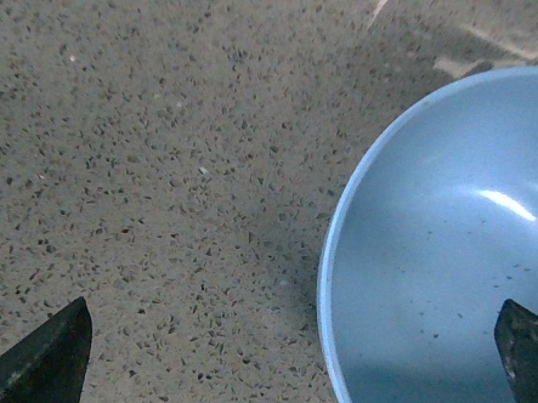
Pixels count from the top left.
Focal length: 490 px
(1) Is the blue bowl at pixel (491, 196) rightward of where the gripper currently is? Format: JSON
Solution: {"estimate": true}
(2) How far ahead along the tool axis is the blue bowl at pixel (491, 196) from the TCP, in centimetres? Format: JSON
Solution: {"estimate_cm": 8.5}
